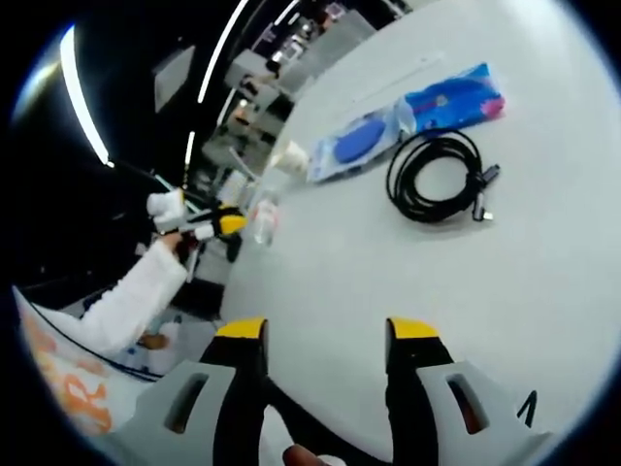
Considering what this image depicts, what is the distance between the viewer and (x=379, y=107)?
324 millimetres

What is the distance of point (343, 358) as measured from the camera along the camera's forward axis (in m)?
0.19

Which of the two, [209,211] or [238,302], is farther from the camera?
[238,302]

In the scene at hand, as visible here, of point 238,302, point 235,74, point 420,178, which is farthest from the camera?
point 235,74

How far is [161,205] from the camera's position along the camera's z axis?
283 mm

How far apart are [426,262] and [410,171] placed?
103 millimetres

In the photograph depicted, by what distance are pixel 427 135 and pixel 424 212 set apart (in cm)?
11.1

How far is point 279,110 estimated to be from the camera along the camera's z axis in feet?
9.82

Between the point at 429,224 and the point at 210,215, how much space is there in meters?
0.38

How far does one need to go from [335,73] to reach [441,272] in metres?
0.84

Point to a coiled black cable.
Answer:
[434,176]

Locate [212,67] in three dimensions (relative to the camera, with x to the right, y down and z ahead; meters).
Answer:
(-2.198, -3.163, 2.721)

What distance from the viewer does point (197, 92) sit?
3.00 m

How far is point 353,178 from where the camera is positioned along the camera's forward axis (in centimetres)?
30.4

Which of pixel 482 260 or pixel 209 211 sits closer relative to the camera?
pixel 482 260

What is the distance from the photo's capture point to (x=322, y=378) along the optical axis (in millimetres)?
197

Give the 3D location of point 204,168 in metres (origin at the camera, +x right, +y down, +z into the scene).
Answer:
(-2.685, -1.319, 3.991)

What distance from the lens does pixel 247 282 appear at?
48.0cm
